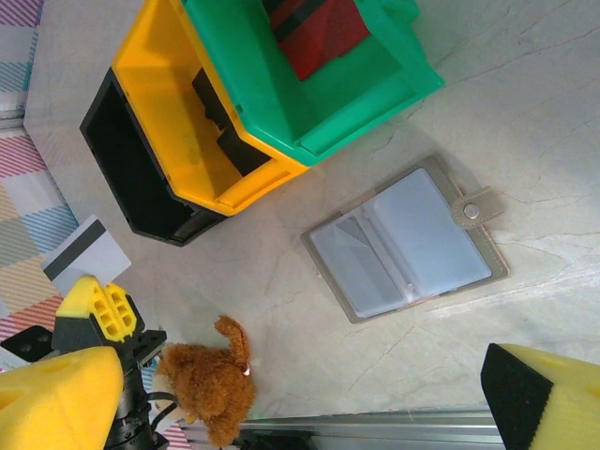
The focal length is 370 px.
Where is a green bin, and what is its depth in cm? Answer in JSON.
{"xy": [309, 117], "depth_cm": 30.3}
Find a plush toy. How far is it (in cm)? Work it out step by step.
Pixel: (209, 380)
Opposite edges: (181, 410), (249, 347)
Size in the image = sqrt((249 - 181)**2 + (410 - 347)**2) = 93 px
Actual size ~ 12.6 cm
Distance = focal length * actual size / size in the image = 370 * 12.6 / 93 = 50.1 cm
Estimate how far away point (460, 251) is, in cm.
27.3
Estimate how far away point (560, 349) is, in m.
0.26
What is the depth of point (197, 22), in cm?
26.4
